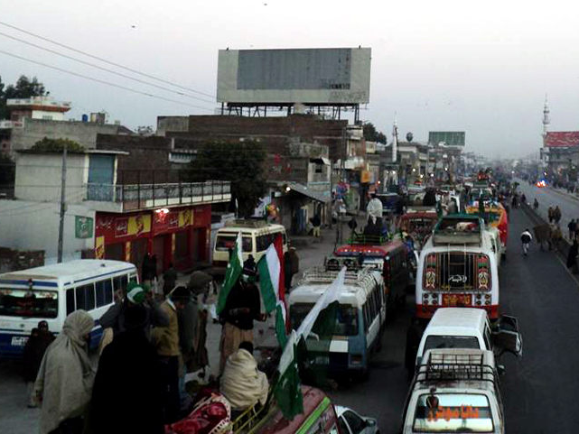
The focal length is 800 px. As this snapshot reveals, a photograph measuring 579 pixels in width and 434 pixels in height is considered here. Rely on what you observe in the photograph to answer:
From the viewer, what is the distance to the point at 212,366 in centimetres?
1601

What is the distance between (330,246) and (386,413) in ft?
101

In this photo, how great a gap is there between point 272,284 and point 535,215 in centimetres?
5716

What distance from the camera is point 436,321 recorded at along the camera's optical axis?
14.5 metres

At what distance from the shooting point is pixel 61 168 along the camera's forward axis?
1011 inches

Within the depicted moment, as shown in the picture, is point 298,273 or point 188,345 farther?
point 298,273

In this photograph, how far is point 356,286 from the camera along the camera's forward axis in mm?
15680

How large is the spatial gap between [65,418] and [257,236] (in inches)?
901

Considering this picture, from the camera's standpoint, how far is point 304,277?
16.9 meters

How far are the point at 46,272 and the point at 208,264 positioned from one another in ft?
60.3

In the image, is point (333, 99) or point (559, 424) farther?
point (333, 99)

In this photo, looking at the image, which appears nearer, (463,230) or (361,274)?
(361,274)

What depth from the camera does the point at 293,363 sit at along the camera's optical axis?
718 centimetres

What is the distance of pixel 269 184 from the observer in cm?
4719

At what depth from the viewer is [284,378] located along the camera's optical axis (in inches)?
279

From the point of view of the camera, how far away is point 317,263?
1412 inches

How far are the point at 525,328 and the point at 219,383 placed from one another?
14.9 metres

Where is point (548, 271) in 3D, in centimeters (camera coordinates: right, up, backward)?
(1090, -228, -3354)

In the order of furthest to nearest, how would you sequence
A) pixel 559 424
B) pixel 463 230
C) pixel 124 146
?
pixel 124 146
pixel 463 230
pixel 559 424

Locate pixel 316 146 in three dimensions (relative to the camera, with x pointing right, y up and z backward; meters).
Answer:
(2.03, 5.27, -59.63)

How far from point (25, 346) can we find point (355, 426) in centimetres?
630

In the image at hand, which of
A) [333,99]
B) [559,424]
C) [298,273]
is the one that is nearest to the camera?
[559,424]

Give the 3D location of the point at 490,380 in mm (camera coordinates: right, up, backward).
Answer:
(2659, -2168, -10572)
